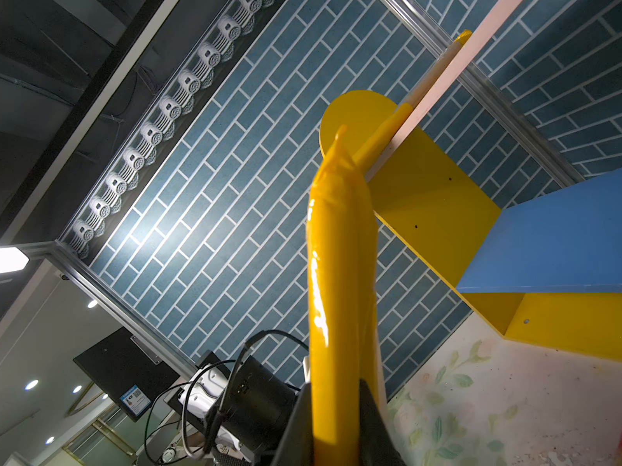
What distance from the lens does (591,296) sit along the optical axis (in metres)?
0.388

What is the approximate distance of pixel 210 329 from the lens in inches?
29.41

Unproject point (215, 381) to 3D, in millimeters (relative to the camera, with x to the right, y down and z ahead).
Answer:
(-132, 195, 372)

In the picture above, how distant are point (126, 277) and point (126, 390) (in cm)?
29.0

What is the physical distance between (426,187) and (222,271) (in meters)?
0.546

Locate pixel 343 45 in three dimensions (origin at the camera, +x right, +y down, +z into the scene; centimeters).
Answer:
(8.3, -43.0, 66.1)

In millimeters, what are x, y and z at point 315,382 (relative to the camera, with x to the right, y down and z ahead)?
(2, 37, 68)

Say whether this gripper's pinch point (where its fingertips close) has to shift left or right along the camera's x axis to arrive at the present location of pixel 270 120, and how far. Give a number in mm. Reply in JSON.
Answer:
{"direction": "left", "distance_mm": 104}

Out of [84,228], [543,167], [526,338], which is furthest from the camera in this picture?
[84,228]

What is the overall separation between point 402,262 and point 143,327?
71.9 centimetres

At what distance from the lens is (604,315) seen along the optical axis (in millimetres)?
353

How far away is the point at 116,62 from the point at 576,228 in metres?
2.313

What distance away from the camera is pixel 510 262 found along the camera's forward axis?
0.400m

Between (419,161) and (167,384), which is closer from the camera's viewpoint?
(419,161)

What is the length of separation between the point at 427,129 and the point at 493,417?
0.587 meters

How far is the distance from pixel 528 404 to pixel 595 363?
0.106 m

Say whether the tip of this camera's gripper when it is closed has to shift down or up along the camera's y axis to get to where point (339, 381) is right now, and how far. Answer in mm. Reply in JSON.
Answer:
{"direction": "up", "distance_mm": 19}

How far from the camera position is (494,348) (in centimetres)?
49.2

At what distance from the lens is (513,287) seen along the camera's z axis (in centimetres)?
36.2

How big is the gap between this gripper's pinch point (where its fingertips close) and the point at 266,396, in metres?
0.145

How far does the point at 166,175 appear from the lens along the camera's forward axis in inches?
28.54

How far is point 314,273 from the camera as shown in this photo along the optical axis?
70mm

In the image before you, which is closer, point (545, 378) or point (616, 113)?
point (545, 378)

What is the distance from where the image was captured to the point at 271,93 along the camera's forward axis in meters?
0.682

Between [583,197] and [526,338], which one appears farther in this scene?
[526,338]

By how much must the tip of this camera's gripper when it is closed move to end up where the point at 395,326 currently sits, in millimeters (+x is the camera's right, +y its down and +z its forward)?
(225, 184, 602)

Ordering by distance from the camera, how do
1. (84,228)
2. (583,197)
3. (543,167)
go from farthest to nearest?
(84,228)
(543,167)
(583,197)
